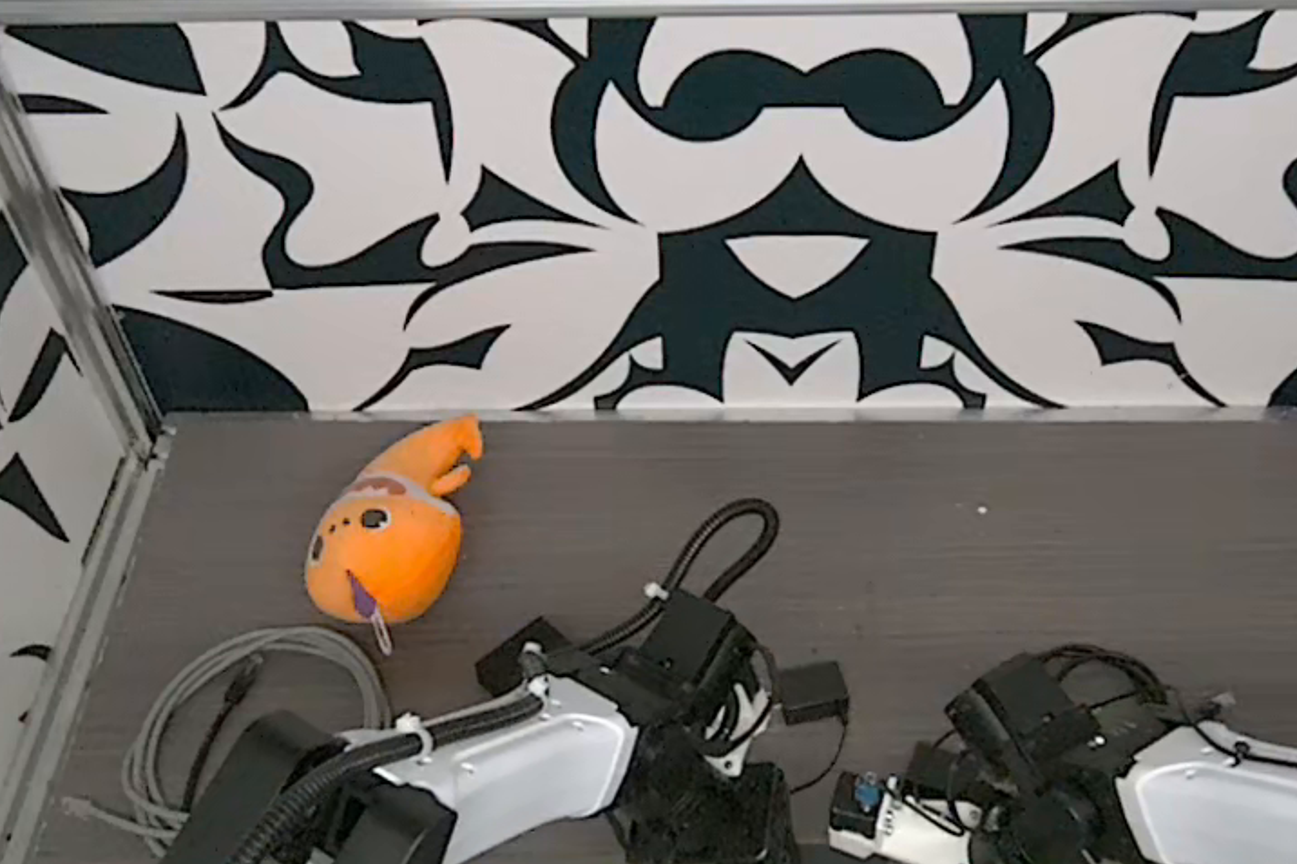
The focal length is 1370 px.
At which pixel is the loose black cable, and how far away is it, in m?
(247, 667), 1.052 m
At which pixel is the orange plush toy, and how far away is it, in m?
(384, 549), 1.037 m
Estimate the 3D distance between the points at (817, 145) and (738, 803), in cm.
53.4
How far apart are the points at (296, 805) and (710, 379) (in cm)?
76.6
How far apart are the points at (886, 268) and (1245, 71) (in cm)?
31.4
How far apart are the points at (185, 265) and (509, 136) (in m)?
0.306
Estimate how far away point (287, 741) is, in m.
0.536
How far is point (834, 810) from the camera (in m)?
0.850
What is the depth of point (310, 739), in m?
0.542
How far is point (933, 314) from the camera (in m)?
1.206
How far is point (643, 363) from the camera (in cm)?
125.0
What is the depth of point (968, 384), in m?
1.276
